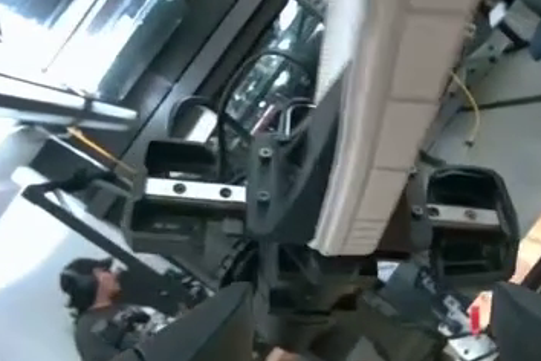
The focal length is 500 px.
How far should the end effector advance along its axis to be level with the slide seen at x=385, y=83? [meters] It's 0.046 meters.
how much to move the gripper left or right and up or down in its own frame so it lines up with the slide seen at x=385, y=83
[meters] The gripper should go 0.003 meters right and 0.042 meters up.
